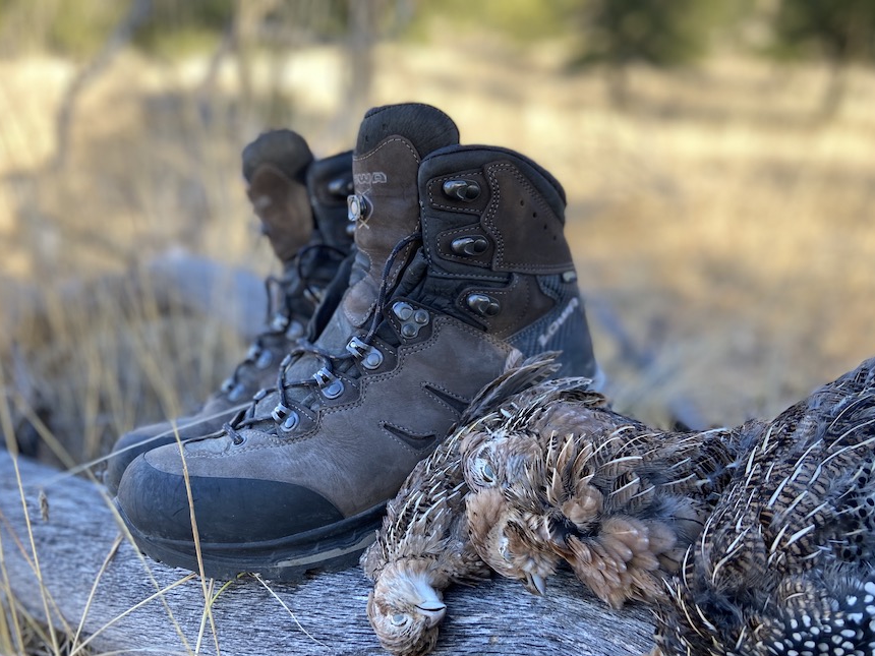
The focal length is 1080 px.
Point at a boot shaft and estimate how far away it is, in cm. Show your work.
Position in the image: (498, 254)
Edges: (442, 148), (564, 372)
Apparent size = √((564 - 442)² + (372 - 148)²) = 255 px
Actual size ≈ 13.6 cm
Depth = focal length × actual size / apparent size = 1080 × 13.6 / 255 = 57.6 cm
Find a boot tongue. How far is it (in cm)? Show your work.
Position in the image: (373, 227)
Edges: (268, 417), (423, 106)
Apparent size = √((423 - 268)² + (417 - 106)²) = 347 px
Actual size ≈ 18.6 cm
Depth = focal length × actual size / apparent size = 1080 × 18.6 / 347 = 57.9 cm
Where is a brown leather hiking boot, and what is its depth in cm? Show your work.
Position in the image: (375, 358)
Edges: (206, 570), (533, 163)
Apparent size = √((533 - 206)² + (570 - 163)²) = 522 px
Actual size ≈ 27.6 cm
Depth = focal length × actual size / apparent size = 1080 × 27.6 / 522 = 57.1 cm
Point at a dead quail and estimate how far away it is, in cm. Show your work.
Position in the image: (435, 527)
Edges: (384, 647), (515, 361)
Apparent size = √((515 - 384)² + (647 - 361)²) = 315 px
Actual size ≈ 15.2 cm
Depth = focal length × actual size / apparent size = 1080 × 15.2 / 315 = 52.1 cm
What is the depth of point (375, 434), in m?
0.568
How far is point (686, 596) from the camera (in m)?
0.438
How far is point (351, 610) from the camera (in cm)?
55.3
